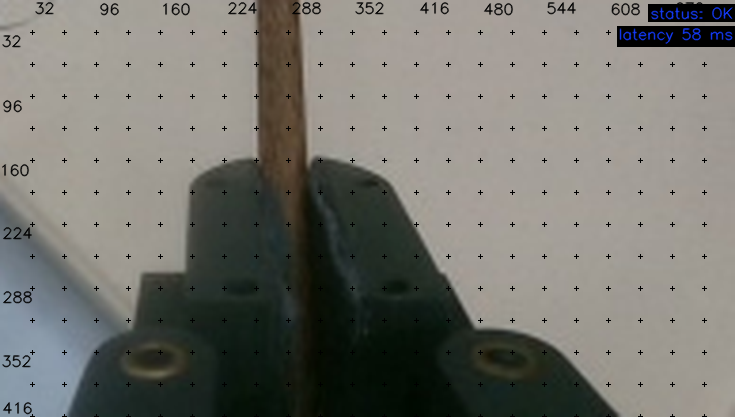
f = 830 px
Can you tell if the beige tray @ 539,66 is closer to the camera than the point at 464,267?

no

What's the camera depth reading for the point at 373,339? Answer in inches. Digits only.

3

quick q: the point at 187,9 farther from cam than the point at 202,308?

yes

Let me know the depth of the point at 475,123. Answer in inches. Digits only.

9

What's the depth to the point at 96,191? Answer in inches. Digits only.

7

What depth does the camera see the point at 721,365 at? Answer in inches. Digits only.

9

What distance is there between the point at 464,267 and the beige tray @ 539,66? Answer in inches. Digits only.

3

